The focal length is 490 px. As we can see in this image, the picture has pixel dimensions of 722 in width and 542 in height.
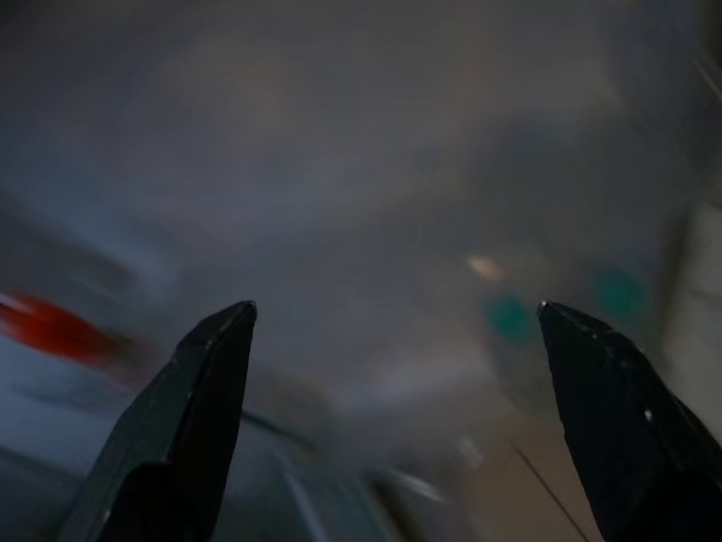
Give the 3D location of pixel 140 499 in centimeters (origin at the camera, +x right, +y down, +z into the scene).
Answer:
(-3.0, 3.1, 6.6)

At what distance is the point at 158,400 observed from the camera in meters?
0.074

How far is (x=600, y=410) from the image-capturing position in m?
0.083

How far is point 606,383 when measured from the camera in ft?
0.267

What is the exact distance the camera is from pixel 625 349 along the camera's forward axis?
84 millimetres

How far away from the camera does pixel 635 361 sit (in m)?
0.081

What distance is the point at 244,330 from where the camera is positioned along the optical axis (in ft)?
0.334

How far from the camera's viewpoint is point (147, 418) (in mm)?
72

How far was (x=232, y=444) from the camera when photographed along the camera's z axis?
9.5 centimetres

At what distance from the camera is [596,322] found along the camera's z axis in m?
0.099

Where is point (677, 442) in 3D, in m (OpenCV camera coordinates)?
(0.044, 0.024, 0.067)

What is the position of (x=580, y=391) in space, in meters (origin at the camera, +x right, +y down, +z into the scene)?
(0.042, 0.023, 0.092)
